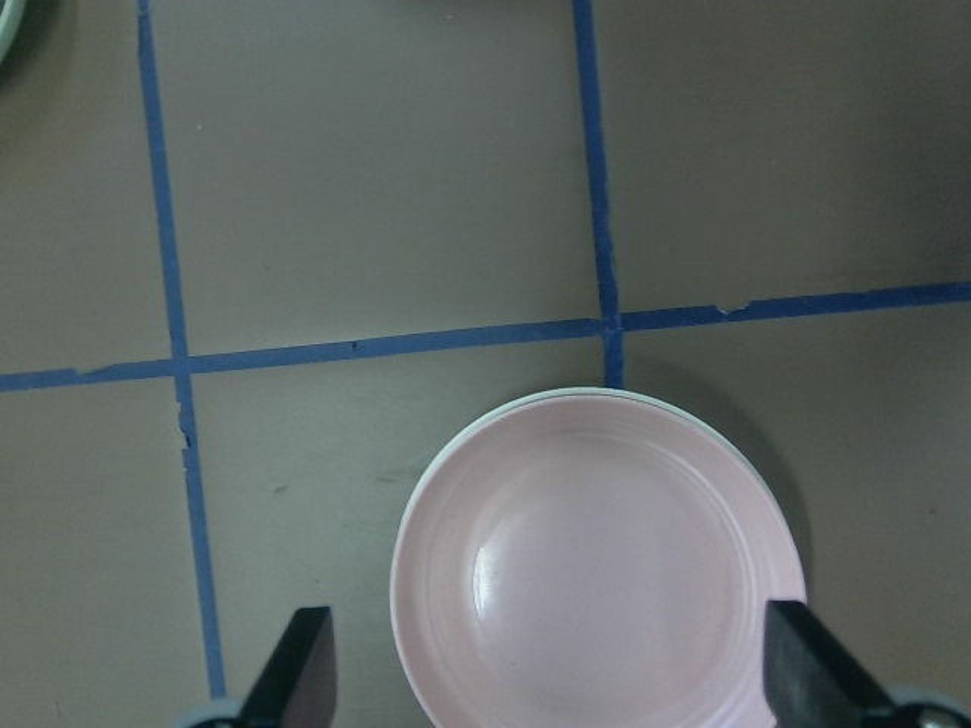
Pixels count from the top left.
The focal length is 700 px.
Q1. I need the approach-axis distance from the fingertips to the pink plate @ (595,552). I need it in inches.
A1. 8.3

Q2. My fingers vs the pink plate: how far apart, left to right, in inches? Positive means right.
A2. 1.7

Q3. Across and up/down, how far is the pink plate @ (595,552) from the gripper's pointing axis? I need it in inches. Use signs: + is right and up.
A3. (1.7, -2.6)

